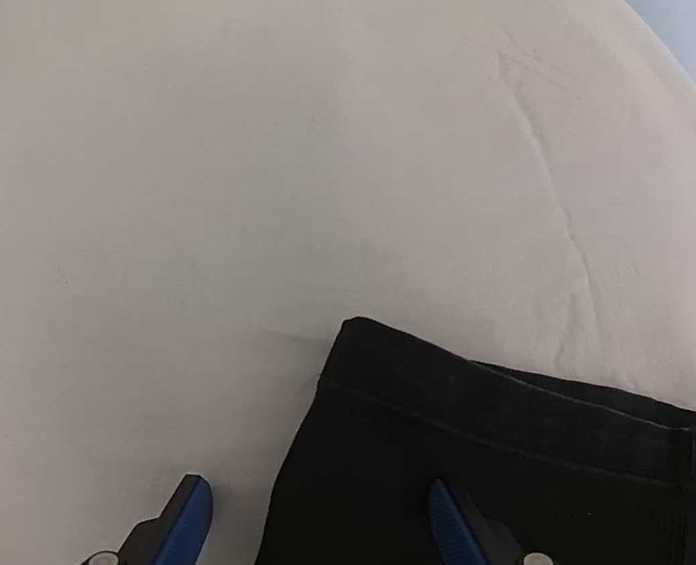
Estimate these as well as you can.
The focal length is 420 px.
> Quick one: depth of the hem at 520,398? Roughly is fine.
127 mm
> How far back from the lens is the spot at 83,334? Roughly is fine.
132 mm
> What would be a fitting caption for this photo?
A gripper's two blue-padded fingers reach toward a black piece of fabric lying on a pale cloth.
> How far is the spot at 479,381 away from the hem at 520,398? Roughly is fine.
17 mm
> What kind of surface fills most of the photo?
It is a plain, pale fabric surface with a few creases.
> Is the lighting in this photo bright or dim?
Fairly dim and soft
